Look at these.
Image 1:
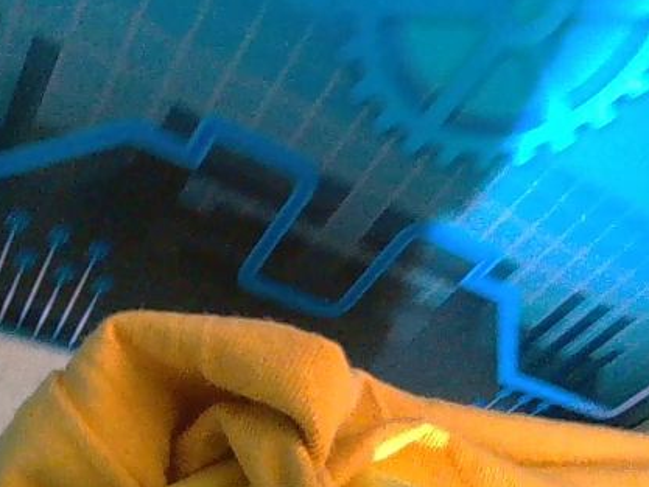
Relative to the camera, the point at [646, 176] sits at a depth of 59 cm.
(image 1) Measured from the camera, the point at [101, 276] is 57 cm away.
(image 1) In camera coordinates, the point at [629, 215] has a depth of 62 cm.
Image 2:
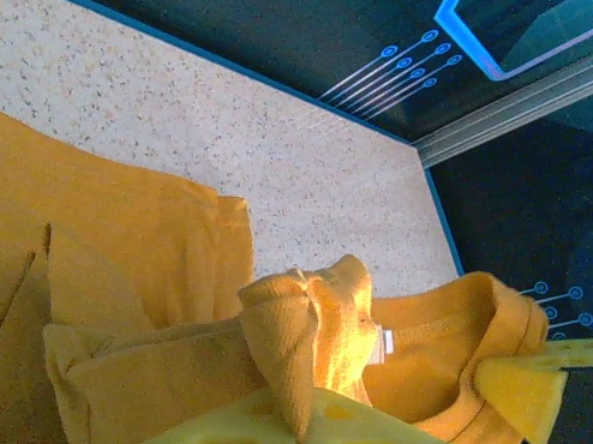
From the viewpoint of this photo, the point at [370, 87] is 55 cm away.
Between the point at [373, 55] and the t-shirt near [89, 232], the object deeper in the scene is the point at [373, 55].
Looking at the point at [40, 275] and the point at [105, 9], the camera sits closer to the point at [40, 275].
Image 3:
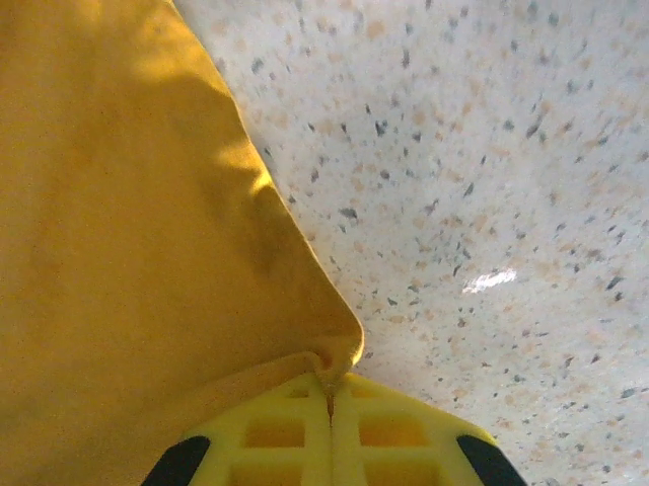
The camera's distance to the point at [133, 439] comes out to 12 cm.
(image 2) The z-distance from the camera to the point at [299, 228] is 40 cm.
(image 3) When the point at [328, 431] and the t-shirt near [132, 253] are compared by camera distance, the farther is the t-shirt near [132, 253].
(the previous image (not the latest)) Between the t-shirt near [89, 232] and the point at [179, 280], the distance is 6 cm.
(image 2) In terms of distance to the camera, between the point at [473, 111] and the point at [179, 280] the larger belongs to the point at [473, 111].
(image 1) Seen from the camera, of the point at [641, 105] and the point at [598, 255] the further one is the point at [598, 255].
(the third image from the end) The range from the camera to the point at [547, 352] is 74 cm.
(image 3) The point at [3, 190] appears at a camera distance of 11 cm.
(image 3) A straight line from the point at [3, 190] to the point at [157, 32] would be 6 cm long.
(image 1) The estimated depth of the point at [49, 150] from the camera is 48 cm.
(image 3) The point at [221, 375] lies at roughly 12 cm from the camera.
